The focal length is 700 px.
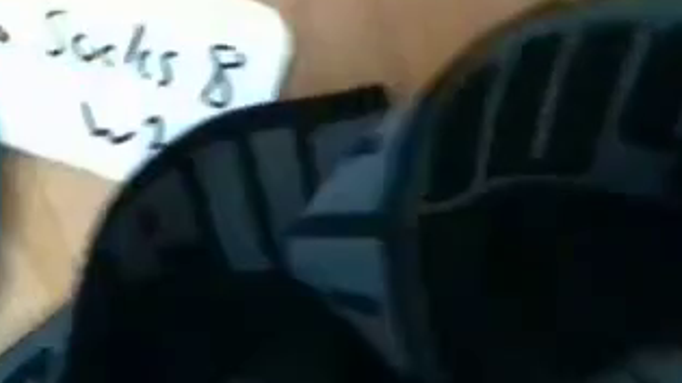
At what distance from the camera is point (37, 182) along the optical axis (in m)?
0.112

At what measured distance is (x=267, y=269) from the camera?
0.362 ft

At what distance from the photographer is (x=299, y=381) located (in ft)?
0.241

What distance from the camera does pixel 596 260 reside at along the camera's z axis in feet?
0.340

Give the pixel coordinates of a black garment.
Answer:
(490, 245)

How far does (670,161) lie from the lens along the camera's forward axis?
0.328ft

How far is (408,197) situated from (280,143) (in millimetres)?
26

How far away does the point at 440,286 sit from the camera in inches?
3.50

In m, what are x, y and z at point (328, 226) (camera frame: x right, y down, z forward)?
(-0.002, 0.005, 0.097)

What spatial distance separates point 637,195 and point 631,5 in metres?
0.028

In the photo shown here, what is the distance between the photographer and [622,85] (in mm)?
96

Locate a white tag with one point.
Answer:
(124, 76)

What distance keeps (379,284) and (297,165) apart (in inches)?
1.13

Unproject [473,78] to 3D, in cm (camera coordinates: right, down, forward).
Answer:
(1.7, -1.5, 9.2)

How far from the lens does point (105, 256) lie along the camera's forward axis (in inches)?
4.07
